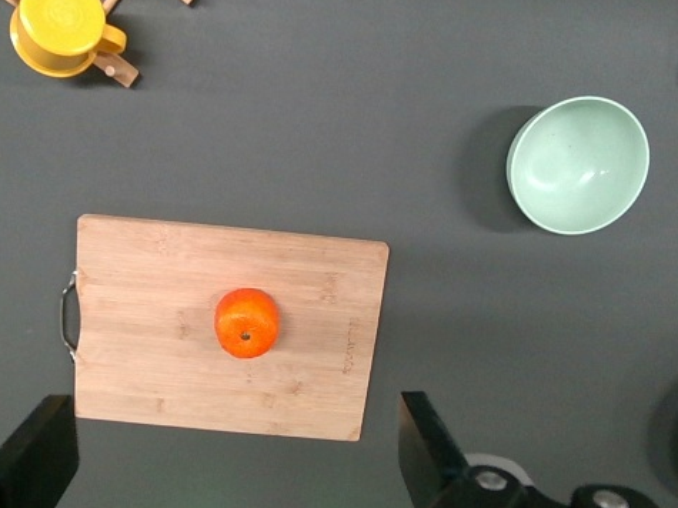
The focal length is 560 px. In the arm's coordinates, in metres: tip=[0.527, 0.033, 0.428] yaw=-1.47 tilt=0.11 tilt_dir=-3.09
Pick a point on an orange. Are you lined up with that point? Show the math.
Orange: at (246, 321)
Where the gripper would land: (266, 198)
Error right in the image ≈ -0.022 m
Error up in the image ≈ -0.113 m
Image right, in the arm's axes = (cos(yaw), sin(yaw)) = (cos(-1.47), sin(-1.47)) = (0.101, -0.995)
Image up, in the arm's axes = (-sin(yaw), cos(yaw)) = (0.995, 0.101)
Move = error right × image right + error up × image up = -0.022 × (0.101, -0.995) + (-0.113) × (0.995, 0.101) = (-0.115, 0.010) m
New position = tip + move = (0.527, 0.033) + (-0.115, 0.010) = (0.412, 0.043) m
Length of the move = √((-0.115)² + 0.010²) = 0.115 m
Lined up (within 0.02 m)? 0.115 ≥ 0.02, so no
